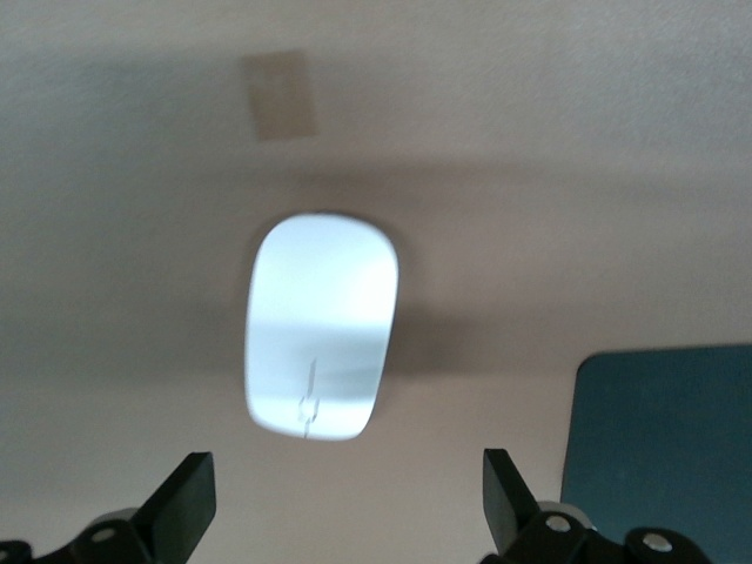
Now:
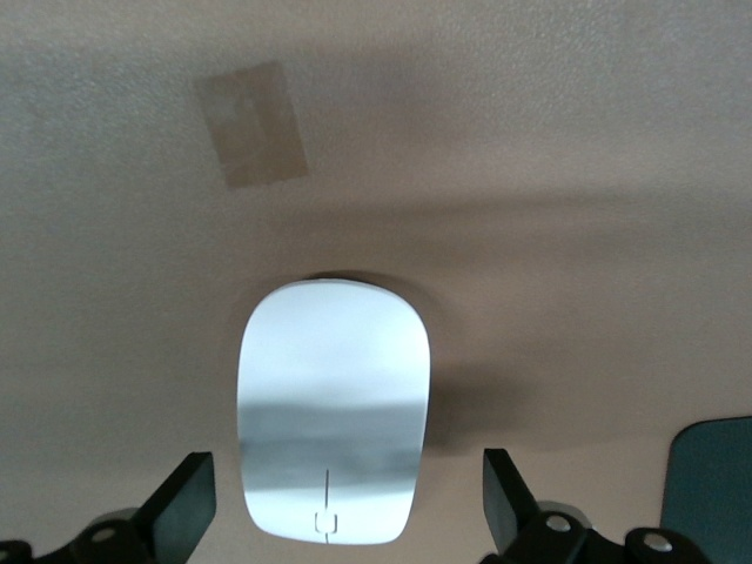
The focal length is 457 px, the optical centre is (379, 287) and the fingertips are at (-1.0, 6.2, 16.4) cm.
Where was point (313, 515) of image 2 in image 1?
[297, 405]
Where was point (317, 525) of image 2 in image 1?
[300, 412]
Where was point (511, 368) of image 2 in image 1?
[459, 302]
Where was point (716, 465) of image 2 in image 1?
[610, 387]
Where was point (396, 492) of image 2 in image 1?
[361, 401]
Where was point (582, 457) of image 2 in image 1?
[509, 379]
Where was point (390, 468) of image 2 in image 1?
[358, 382]
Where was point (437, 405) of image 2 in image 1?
[399, 331]
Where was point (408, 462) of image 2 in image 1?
[371, 377]
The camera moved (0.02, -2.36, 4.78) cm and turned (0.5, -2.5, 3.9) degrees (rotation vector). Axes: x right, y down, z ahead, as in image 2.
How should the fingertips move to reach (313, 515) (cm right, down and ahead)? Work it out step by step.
Match in image 1: (297, 405)
Lens distortion: small
Corrected for the turn = (297, 405) rotated by (-0.5, 2.5, -3.9) degrees = (326, 413)
Parallax in y = 413 − 515 = -102 px
Pixels from centre = 413 − 287 = 126 px
Depth = (focal length × move down − pixels from centre × move ahead) ÷ parallax = (457 × (-2.36) − 126 × 4.78) ÷ (-102) = (-1078.52 − 602.28) ÷ (-102) = -1680.8 ÷ (-102) = 16.5 cm
Right of the camera = (x − centre x) × depth ÷ focal length = (313 − 379) × 16.5 ÷ 457 = -2.4 cm
Down from the camera = (y − centre y) × depth ÷ focal length = (515 − 287) × 16.5 ÷ 457 = 8.2 cm
From the fingertips = (right, down, depth) − fingertips = (-2.4, 8.2, 16.5) − (-1.0, 6.2, 16.4) = (-1.4, 2.0, 0.1) cm
Between the fingers? no
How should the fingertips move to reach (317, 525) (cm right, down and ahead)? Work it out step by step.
Match in image 1: (300, 412)
Lens distortion: small
Corrected for the turn = (300, 412) rotated by (-0.5, 2.5, -3.9) degrees = (329, 420)
Parallax in y = 420 − 525 = -105 px
Pixels from centre = 420 − 287 = 133 px
Depth = (focal length × move down − pixels from centre × move ahead) ÷ parallax = (457 × (-2.36) − 133 × 4.78) ÷ (-105) = (-1078.52 − 635.74) ÷ (-105) = -1714.26 ÷ (-105) = 16.3 cm
Right of the camera = (x − centre x) × depth ÷ focal length = (317 − 379) × 16.3 ÷ 457 = -2.2 cm
Down from the camera = (y − centre y) × depth ÷ focal length = (525 − 287) × 16.3 ÷ 457 = 8.5 cm
From the fingertips = (right, down, depth) − fingertips = (-2.2, 8.5, 16.3) − (-1.0, 6.2, 16.4) = (-1.2, 2.3, -0.1) cm
Between the fingers? no
